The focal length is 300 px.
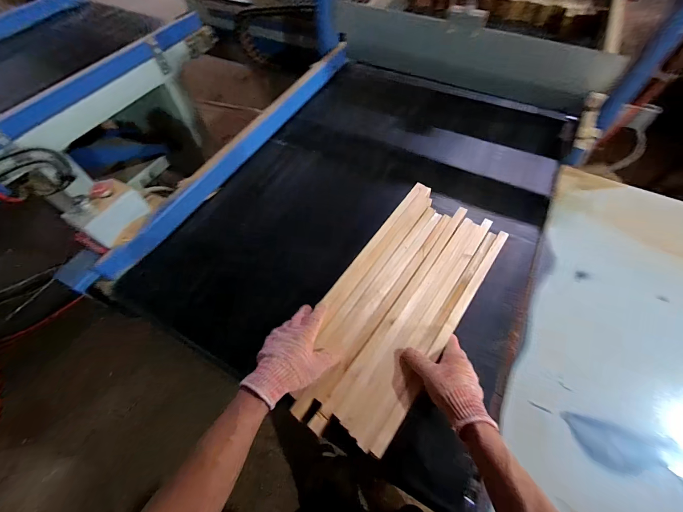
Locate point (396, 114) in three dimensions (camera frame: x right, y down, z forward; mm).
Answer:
(183, -472, 988)

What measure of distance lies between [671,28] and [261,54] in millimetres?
2010

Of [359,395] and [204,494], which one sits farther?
[359,395]

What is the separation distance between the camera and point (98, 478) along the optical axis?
51.72 inches

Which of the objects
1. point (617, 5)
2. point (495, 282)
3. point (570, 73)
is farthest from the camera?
point (617, 5)

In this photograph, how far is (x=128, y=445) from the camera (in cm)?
135.6

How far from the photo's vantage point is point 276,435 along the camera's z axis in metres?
1.253

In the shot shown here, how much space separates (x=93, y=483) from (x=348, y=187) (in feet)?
5.575

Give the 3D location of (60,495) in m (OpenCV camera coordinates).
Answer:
(-1.254, 1.069, 1.328)

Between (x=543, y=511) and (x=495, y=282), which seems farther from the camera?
(x=495, y=282)

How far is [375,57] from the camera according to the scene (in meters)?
1.156

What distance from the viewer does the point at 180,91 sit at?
141.7 cm

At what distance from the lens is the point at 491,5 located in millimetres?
1268

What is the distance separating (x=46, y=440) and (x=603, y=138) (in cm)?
247.3

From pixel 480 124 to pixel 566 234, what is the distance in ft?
1.435

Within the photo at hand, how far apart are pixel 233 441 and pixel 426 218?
0.535m

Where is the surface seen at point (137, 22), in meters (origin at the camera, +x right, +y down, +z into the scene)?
(-1.023, -1.175, 1.493)

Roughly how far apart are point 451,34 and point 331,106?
1.472 ft

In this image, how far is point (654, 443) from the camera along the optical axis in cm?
46.8

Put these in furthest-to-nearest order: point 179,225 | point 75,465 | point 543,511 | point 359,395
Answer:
point 75,465, point 179,225, point 359,395, point 543,511

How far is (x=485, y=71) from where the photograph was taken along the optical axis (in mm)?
991

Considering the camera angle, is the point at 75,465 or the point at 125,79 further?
the point at 75,465

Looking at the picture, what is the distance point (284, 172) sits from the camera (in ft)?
2.803
